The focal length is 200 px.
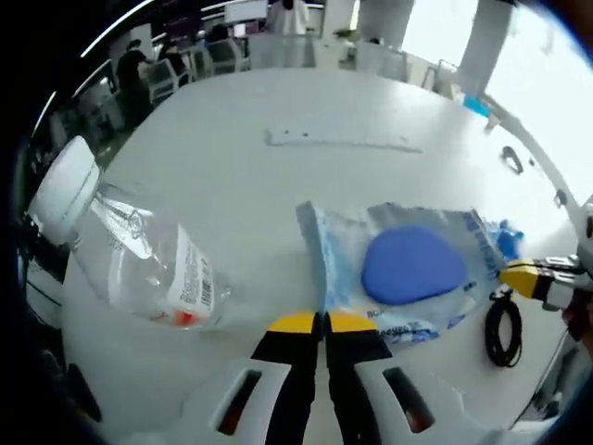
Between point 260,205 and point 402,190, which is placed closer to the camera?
point 260,205

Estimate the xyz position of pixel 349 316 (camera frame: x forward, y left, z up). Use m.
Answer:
(0.097, -0.019, -0.047)

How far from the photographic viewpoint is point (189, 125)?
333mm

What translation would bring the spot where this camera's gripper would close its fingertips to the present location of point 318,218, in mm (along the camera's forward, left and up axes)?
(20, -5, 57)

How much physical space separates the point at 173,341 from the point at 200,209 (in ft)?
0.528

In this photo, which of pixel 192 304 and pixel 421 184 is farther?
pixel 421 184

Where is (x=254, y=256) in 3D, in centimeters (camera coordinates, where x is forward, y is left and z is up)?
(19.4, 6.2, -2.9)

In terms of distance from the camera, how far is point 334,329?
0.085 metres

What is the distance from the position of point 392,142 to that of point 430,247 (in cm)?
25.5

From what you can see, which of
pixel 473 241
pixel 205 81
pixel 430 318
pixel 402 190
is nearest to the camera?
pixel 430 318

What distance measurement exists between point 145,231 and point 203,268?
4.8 cm

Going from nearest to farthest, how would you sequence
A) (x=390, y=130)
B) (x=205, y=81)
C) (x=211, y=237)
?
(x=211, y=237), (x=390, y=130), (x=205, y=81)

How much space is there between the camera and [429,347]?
15.3 centimetres

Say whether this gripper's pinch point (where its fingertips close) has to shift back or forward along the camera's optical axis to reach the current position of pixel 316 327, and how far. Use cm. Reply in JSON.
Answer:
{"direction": "back", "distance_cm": 2.6}

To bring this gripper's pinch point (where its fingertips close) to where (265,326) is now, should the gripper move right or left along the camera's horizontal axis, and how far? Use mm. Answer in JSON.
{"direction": "left", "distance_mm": 43}

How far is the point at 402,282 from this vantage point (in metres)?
0.141

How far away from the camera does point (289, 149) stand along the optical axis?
0.948ft

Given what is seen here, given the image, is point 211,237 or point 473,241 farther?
point 211,237

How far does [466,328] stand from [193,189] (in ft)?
1.319

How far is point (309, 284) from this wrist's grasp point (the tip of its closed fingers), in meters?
0.060

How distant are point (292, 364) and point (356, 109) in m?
0.480

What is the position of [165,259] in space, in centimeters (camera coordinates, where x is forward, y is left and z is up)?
(6.7, 6.6, -1.4)

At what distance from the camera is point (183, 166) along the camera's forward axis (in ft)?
0.852

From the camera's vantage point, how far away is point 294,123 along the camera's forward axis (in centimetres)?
33.4

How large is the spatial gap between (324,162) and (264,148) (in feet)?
0.326

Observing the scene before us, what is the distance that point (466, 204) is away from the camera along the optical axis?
10.57 inches

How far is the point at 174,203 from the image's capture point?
221 mm
